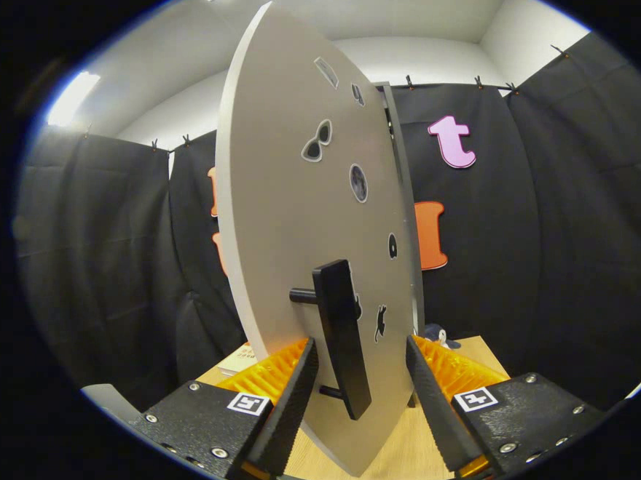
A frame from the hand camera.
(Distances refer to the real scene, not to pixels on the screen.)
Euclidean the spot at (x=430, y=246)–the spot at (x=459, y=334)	55.5 cm
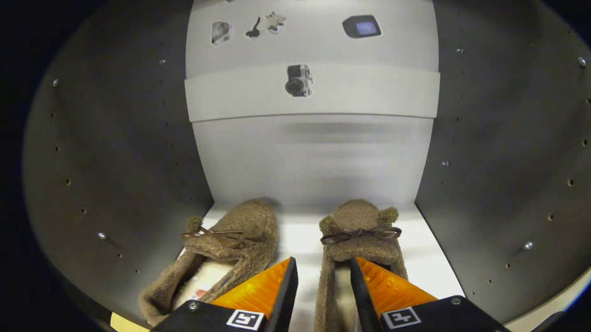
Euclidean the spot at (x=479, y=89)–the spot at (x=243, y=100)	27.0 cm
